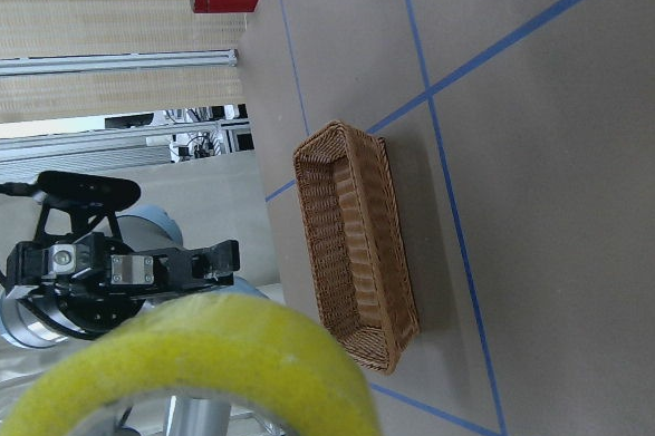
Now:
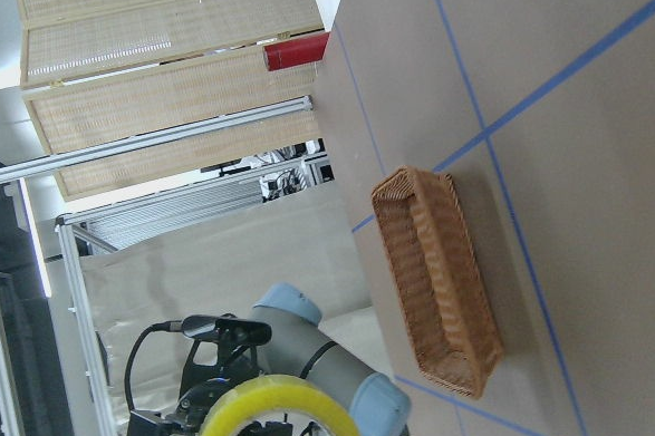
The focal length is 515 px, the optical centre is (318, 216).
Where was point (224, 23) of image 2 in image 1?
out of view
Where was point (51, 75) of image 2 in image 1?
out of view
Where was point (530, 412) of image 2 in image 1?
[439, 392]
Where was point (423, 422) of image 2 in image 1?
hidden
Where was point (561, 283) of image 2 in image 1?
[496, 254]
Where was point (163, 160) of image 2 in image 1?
[60, 98]
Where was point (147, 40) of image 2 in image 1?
out of view
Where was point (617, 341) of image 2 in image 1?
[550, 317]
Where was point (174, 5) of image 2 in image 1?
out of view
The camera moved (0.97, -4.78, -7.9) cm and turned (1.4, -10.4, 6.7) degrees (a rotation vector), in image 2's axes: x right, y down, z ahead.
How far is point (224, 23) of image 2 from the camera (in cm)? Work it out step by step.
Same point in image 1: out of view, so can't triangulate
Depth ≈ 179.3 cm
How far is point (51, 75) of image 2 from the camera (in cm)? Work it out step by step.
Same point in image 1: out of view, so can't triangulate
Depth ≈ 167.9 cm
